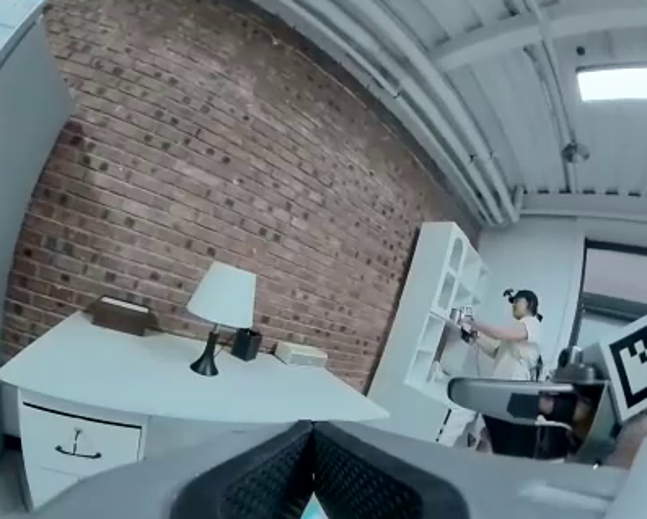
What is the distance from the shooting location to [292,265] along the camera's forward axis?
130.3 centimetres

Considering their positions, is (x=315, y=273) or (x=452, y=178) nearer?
(x=315, y=273)

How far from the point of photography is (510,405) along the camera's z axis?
14.0 centimetres

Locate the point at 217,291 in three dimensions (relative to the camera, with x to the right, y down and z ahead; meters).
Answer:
(-0.312, 0.088, 0.682)

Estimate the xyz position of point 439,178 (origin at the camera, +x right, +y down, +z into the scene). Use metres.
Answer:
(1.048, -0.756, 2.148)

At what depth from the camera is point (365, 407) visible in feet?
2.878

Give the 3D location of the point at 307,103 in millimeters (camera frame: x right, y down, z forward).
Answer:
(-83, -887, 1316)

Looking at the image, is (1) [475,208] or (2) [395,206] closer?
(2) [395,206]

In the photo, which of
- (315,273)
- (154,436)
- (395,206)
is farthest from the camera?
(395,206)

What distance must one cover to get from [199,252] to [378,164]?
1278mm

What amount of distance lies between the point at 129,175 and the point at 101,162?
13.2 cm

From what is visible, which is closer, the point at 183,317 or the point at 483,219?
the point at 183,317

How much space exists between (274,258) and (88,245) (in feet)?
2.742

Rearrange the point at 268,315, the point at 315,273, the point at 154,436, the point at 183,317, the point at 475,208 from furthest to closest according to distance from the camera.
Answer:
the point at 475,208 → the point at 315,273 → the point at 268,315 → the point at 183,317 → the point at 154,436

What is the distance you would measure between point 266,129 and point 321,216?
54.0cm

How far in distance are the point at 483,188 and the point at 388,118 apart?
3.665 feet

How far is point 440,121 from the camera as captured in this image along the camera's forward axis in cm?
161.6

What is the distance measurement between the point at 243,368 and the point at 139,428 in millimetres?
482

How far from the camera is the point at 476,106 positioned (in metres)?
1.763

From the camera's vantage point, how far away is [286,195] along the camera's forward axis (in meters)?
1.266

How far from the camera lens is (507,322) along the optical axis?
2.174 meters

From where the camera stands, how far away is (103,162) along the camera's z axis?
0.773m

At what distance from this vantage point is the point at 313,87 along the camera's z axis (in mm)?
1339
